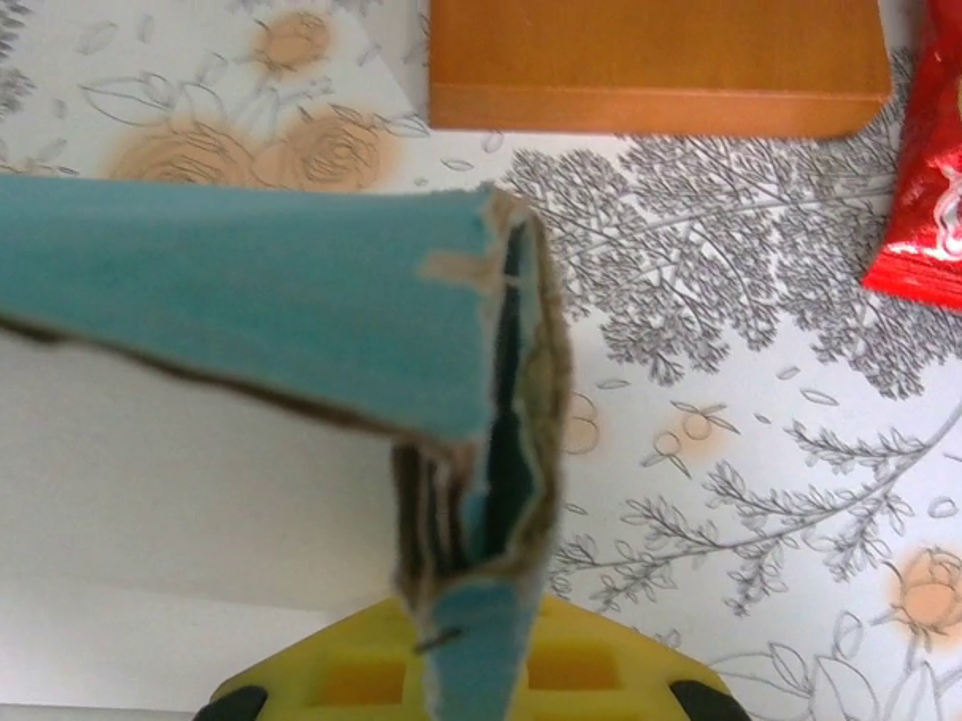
Query: In the camera's image, would moving the wooden block at <678, 67> straight to the left head it toward the red packet at <918, 266>?
Options: yes | no
Result: no
Query: To make more packing room between the gripper and the red packet at <918, 266>, which direction should the red packet at <918, 266> be pushed, as seen from the camera, right or left?
Options: right | left
Result: right
Query: Starting a slow downward pan at the top of the picture, which would a viewer see before the other: the wooden block at <678, 67> or the red packet at <918, 266>?
Options: the red packet | the wooden block
Result: the wooden block
